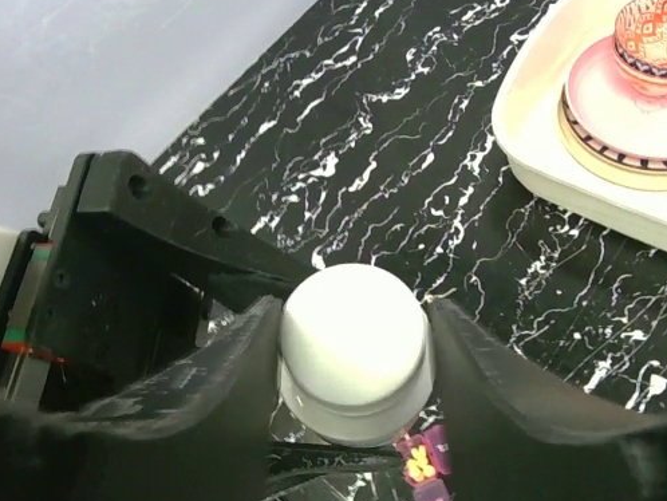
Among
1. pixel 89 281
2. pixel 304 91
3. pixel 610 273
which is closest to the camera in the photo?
pixel 89 281

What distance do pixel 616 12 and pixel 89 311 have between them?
2.274 feet

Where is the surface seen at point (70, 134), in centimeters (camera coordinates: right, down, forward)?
(-34.6, -15.3, 70.2)

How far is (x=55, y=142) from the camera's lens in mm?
694

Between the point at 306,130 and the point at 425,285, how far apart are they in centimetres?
28.8

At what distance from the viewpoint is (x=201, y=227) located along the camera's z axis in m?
0.175

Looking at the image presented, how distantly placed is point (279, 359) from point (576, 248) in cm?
49.0

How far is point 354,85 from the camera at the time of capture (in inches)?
29.15

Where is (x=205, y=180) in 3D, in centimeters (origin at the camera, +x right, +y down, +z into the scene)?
(-17.4, -9.6, 72.4)

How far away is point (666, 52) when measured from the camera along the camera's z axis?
22.35 inches

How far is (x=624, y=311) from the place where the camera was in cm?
50.5

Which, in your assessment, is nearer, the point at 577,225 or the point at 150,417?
the point at 150,417

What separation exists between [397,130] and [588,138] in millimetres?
235

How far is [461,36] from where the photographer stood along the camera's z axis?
734 mm

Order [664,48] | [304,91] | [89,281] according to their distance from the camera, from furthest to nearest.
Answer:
1. [304,91]
2. [664,48]
3. [89,281]

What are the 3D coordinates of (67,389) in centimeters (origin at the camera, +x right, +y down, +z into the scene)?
(-7.8, 4.1, 15.8)

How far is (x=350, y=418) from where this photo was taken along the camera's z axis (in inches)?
5.63

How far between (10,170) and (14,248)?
0.616 m

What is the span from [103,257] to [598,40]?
2.087ft

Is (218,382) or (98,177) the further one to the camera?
(98,177)

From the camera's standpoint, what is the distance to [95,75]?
0.688 metres

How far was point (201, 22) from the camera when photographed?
758mm

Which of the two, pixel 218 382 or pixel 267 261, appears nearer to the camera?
pixel 218 382
